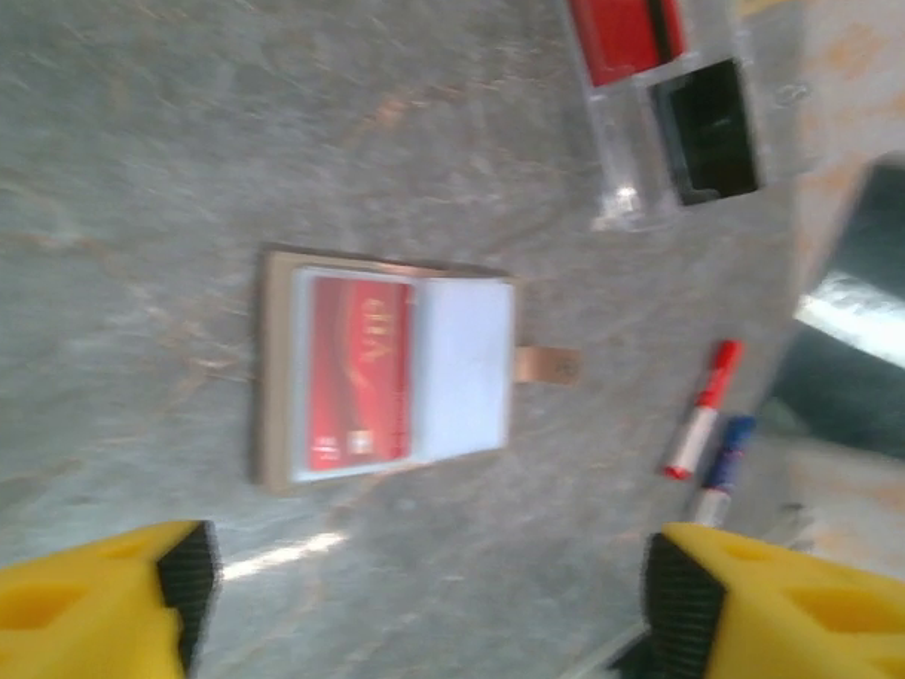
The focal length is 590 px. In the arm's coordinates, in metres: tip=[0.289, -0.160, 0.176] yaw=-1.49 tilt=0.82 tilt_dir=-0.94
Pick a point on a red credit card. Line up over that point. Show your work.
Red credit card: at (358, 394)
Where the gripper would land: (135, 411)
Gap right in the image ≈ 0.093 m
Gap up in the image ≈ -0.004 m
Image right, in the arm's axes = (cos(yaw), sin(yaw)) = (cos(-1.49), sin(-1.49)) = (0.081, -0.997)
Image up, in the arm's axes = (-sin(yaw), cos(yaw)) = (0.997, 0.081)
Move = gap right × image right + gap up × image up = 0.093 × (0.081, -0.997) + (-0.004) × (0.997, 0.081) = (0.004, -0.093) m
Target = tip + move = (0.289, -0.160) + (0.004, -0.093) = (0.293, -0.253) m
Length of the move = √(0.004² + (-0.093)²) = 0.093 m
Already lined up (within 0.02 m)? 0.093 ≥ 0.02, so no
